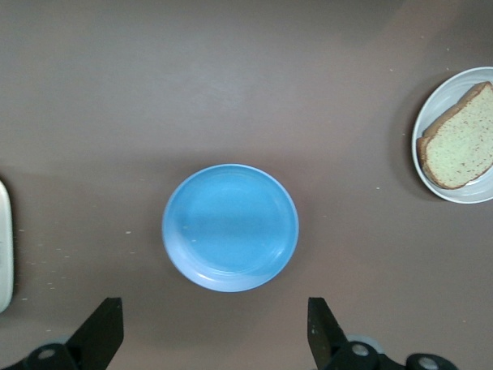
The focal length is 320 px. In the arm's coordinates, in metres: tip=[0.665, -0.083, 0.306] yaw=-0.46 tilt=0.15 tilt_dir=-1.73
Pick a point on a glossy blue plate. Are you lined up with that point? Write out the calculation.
Glossy blue plate: at (230, 225)
Going straight down, the gripper lands at: (219, 180)
Error right in the image ≈ 0.015 m
Error up in the image ≈ -0.071 m
Image right, in the arm's axes = (cos(yaw), sin(yaw)) = (cos(-0.46), sin(-0.46)) = (0.896, -0.444)
Image up, in the arm's axes = (-sin(yaw), cos(yaw)) = (0.444, 0.896)
Move = error right * image right + error up * image up = 0.015 * (0.896, -0.444) + (-0.071) * (0.444, 0.896) = (-0.018, -0.070) m
New position = tip + move = (0.665, -0.083) + (-0.018, -0.070) = (0.647, -0.153) m
Distance to move = sqrt((-0.018)^2 + (-0.070)^2) = 0.072 m
Lined up (within 0.02 m)? 0.072 >= 0.02, so no
